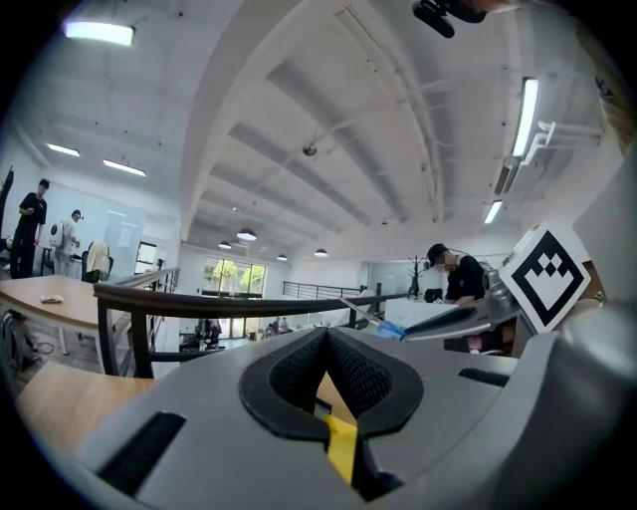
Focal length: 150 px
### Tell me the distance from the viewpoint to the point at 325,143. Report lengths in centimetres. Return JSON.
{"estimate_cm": 247}

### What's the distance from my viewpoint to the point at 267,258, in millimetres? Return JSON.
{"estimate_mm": 6537}

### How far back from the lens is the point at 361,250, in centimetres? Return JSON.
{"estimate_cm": 565}

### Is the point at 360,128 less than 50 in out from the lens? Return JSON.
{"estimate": false}

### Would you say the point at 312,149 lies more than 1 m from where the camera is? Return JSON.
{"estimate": true}

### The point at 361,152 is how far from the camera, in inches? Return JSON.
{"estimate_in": 103}

